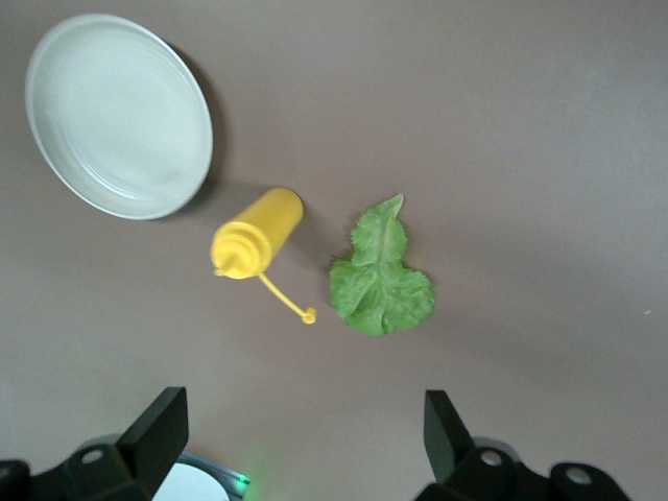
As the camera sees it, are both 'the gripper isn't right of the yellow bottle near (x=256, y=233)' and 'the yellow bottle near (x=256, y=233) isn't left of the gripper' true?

No

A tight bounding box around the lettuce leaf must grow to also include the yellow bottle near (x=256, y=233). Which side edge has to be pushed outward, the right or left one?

Left

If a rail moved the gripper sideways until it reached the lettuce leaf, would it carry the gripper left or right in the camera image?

Right

